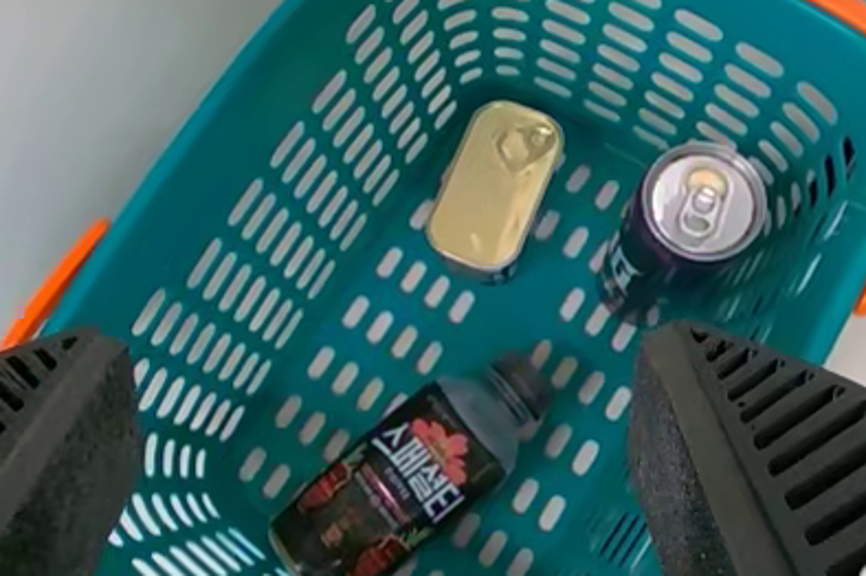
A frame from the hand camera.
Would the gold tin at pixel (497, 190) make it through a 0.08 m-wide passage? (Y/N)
Y
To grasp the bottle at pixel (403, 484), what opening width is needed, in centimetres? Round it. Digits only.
6
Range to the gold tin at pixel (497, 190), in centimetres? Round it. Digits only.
49
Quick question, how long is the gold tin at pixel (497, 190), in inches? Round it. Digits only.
4
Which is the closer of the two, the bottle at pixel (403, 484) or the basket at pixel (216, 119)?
basket
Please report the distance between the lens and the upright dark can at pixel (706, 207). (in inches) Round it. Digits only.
15
